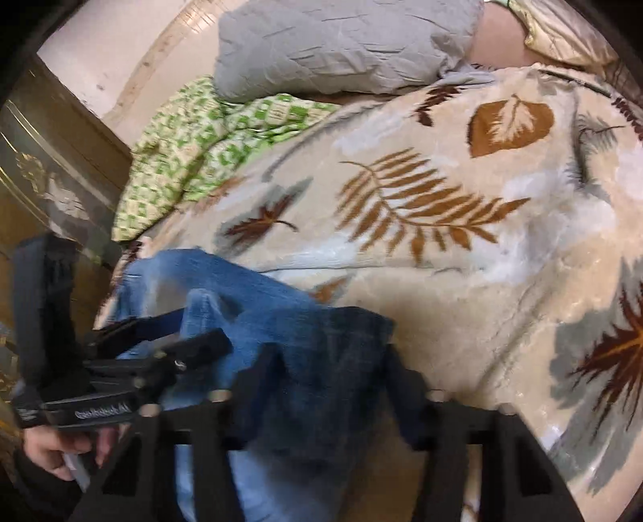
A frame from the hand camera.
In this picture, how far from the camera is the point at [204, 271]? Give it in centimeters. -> approx. 21.2cm
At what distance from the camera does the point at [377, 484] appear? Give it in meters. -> approx. 0.093m
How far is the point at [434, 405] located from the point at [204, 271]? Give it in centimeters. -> approx. 21.3cm
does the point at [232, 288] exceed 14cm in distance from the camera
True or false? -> true
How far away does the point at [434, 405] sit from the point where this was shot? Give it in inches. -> approx. 2.8in
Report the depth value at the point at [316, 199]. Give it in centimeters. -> approx. 24.1cm
